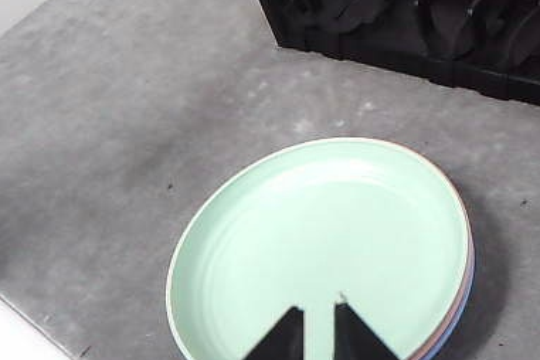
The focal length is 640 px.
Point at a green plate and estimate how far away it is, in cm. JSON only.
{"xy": [330, 221], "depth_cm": 46.5}
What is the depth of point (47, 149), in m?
0.666
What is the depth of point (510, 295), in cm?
39.4
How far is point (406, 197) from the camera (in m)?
0.449
